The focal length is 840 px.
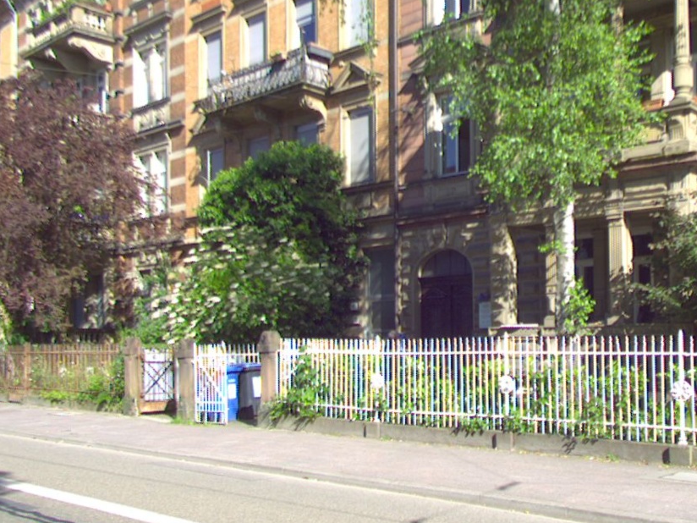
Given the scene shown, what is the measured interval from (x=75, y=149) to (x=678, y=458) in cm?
1859

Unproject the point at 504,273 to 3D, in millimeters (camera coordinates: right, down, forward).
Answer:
(3001, 231, 16038)

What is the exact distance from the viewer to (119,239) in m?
30.5

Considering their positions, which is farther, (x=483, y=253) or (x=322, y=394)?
(x=483, y=253)

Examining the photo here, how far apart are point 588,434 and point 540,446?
2.37ft

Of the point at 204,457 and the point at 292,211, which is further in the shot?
the point at 292,211

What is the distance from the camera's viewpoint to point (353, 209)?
21782 mm

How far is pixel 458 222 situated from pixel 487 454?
959 centimetres

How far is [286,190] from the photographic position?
69.4 feet

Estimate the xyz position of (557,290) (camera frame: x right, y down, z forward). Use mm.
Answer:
(3851, 517, 15230)

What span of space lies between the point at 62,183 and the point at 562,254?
41.7 ft

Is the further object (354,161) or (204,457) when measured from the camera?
(354,161)

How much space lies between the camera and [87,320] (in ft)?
104

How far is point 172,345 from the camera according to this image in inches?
719

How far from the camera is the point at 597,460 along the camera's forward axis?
9428 millimetres

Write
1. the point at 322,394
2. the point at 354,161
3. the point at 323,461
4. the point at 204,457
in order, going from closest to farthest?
the point at 323,461, the point at 204,457, the point at 322,394, the point at 354,161

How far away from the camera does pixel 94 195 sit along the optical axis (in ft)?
76.6

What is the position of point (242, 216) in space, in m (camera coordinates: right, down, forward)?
(-2.61, -1.08, 21.67)

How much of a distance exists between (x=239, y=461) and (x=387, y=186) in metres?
11.5

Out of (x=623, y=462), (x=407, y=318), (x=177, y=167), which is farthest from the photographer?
(x=177, y=167)

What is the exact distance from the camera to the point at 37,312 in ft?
72.0

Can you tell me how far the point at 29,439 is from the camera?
47.1 feet

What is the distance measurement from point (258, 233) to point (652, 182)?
9.17 metres
